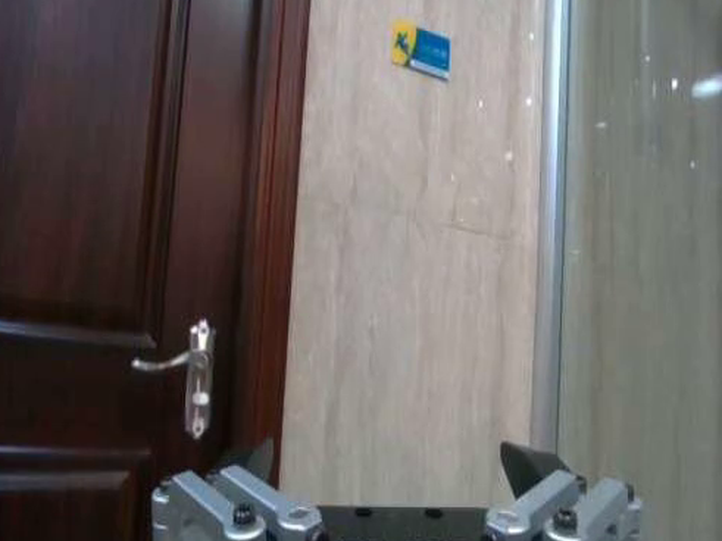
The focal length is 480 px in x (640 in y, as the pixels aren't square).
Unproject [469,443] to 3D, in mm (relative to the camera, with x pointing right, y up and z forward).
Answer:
(197, -233, 853)

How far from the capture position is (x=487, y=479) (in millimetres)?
861

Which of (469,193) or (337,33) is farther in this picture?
(469,193)

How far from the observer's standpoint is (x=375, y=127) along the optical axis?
83.5cm

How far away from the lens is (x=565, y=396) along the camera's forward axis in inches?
35.32

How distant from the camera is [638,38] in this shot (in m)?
1.06

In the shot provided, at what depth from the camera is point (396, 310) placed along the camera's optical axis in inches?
32.28

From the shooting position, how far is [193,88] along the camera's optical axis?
32.42 inches

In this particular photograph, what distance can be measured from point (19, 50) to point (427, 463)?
81.2cm

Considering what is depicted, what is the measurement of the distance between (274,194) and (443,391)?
38.6cm

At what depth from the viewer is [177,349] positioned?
0.78m

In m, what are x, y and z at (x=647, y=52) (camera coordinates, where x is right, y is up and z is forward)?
(0.636, 0.363, 1.063)

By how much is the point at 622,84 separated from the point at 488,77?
0.34 meters

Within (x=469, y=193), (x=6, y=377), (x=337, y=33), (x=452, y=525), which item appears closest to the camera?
(x=452, y=525)

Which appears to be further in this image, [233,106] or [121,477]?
[233,106]

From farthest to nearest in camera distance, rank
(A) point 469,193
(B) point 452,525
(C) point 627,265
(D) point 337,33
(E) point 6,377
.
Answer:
(C) point 627,265, (A) point 469,193, (D) point 337,33, (E) point 6,377, (B) point 452,525

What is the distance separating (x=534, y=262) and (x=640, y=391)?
315mm

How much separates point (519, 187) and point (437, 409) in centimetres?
36.8

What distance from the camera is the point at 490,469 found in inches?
34.10

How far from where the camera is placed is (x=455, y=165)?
88.7 centimetres

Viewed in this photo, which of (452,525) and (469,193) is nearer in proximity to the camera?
(452,525)

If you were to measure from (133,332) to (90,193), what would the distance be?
0.18 metres

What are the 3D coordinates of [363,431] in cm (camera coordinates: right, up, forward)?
(0.5, -19.8, 78.2)
